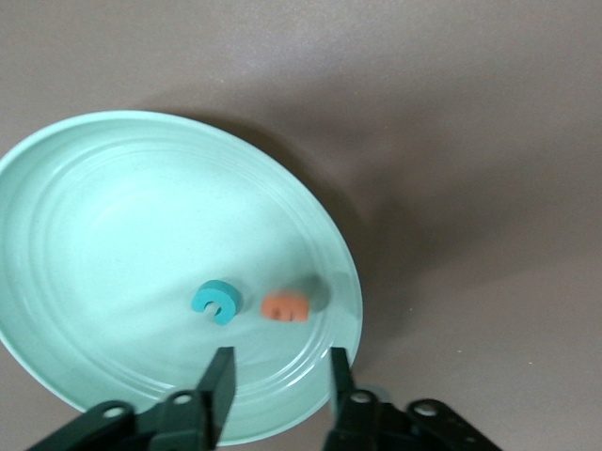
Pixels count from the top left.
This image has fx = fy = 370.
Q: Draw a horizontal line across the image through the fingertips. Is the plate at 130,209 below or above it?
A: Above
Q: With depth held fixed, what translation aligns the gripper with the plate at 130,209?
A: Left: 7.6cm, up: 7.1cm
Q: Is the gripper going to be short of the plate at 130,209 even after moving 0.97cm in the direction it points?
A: Yes
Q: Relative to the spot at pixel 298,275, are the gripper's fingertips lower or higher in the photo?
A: Lower
